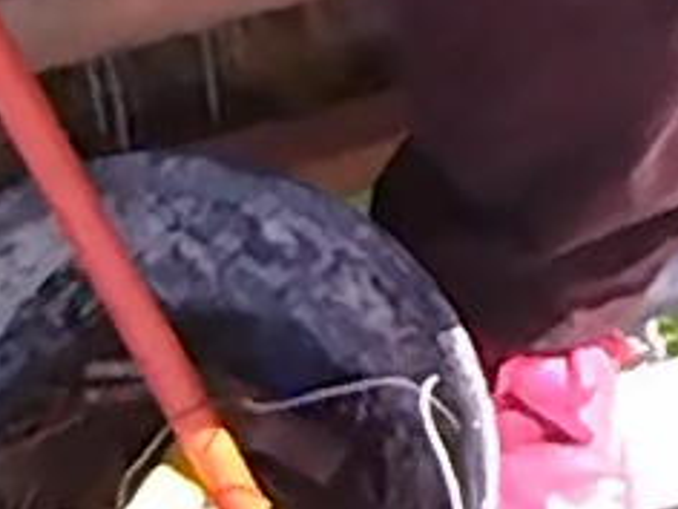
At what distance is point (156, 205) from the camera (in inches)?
29.56

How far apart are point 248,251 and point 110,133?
20.6 centimetres

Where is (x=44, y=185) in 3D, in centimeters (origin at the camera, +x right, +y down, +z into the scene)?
(-12.4, -2.9, 70.6)

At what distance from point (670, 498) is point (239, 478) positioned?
247 mm

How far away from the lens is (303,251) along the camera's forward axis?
758 millimetres

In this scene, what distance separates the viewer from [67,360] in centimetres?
82.7

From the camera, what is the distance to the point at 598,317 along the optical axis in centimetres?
80.7

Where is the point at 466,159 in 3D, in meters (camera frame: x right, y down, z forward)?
(0.054, -0.040, 0.704)

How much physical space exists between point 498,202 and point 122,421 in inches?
8.87

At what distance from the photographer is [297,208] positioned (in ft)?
2.42

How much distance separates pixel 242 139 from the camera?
38.72 inches

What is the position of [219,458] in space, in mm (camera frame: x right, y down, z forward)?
(-53, 90, 741)

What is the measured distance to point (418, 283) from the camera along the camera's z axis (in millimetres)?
724

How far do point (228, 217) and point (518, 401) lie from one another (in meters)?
0.17

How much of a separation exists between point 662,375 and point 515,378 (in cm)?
12.8

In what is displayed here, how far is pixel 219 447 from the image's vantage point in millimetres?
739

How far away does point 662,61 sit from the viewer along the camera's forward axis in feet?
1.88

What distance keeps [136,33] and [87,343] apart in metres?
0.15
